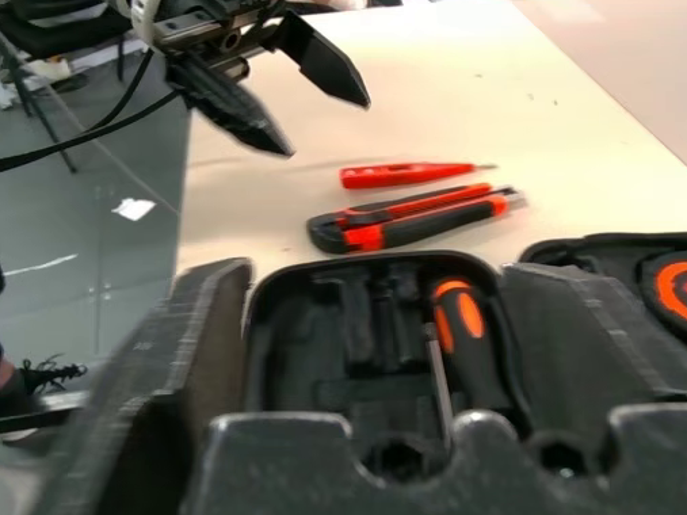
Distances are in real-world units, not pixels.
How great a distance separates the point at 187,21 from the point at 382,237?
0.17 m

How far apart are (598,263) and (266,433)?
0.944 feet

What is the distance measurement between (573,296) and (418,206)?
0.952 feet

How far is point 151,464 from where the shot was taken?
2.62 inches

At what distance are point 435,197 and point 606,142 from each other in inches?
6.05

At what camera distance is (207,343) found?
0.239 feet

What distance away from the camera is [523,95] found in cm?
48.0

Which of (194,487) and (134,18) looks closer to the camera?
(194,487)

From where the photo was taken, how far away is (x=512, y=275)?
105mm

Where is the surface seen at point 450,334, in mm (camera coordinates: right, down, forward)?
(55, 39, 275)

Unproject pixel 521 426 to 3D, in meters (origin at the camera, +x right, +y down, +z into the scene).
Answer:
(0.079, 0.075, 0.238)

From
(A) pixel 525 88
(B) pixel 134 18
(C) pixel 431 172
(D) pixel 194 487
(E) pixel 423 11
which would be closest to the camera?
(D) pixel 194 487

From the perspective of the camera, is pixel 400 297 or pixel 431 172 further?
pixel 431 172

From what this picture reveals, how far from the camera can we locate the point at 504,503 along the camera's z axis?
0.05m

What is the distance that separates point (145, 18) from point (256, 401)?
0.660 feet

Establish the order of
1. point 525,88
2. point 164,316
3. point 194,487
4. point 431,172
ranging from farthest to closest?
point 525,88 → point 431,172 → point 164,316 → point 194,487

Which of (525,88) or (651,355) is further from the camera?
(525,88)

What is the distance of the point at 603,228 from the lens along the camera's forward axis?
345mm

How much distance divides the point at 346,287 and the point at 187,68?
0.478ft

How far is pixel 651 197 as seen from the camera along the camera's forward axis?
363 mm

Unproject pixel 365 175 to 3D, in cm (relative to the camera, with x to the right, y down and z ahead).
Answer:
(1.6, -6.0, 39.4)

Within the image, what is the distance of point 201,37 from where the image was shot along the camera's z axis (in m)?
0.28

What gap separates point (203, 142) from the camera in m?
0.46
